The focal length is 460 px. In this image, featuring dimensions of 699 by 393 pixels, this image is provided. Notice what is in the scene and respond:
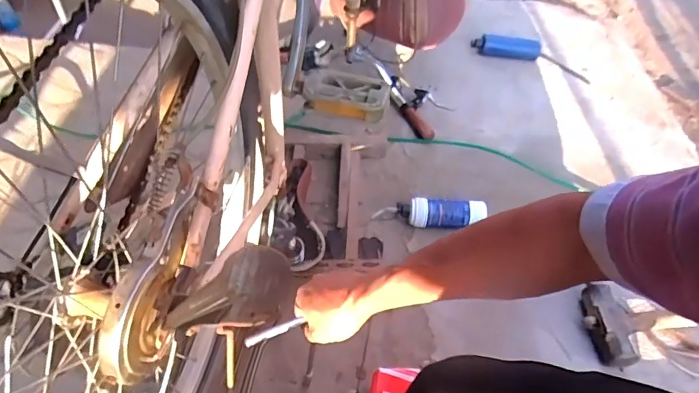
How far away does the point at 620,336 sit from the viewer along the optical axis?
0.801 m

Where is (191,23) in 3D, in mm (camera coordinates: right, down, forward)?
(-149, -163, 436)

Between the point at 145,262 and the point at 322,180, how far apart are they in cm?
74.9

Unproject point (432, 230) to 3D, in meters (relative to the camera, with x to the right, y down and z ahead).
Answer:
(0.176, 0.072, 0.977)

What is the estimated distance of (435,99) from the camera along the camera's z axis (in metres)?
1.253

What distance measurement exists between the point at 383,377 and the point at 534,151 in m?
0.733

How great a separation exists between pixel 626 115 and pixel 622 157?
21.6cm

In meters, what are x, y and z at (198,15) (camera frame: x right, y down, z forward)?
(-0.142, -0.170, 0.437)

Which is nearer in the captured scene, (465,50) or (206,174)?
(206,174)

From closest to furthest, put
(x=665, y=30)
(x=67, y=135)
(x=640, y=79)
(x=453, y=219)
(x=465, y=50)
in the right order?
(x=453, y=219), (x=67, y=135), (x=465, y=50), (x=640, y=79), (x=665, y=30)

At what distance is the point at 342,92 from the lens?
1.703 feet

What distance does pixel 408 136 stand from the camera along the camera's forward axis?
1.195 m

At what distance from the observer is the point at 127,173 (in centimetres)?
49.6

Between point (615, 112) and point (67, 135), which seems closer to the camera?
point (67, 135)

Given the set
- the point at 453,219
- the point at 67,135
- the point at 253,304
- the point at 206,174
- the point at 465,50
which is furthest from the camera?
the point at 465,50

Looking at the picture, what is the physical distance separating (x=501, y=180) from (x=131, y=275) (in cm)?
96.1

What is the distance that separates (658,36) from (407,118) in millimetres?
1217

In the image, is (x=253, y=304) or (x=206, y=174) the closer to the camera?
(x=206, y=174)

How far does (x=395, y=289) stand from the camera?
1.630 ft

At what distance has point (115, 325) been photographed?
338mm

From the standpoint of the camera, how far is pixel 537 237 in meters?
0.418

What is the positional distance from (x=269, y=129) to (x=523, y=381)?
19.91 inches

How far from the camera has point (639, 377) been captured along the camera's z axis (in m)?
0.820
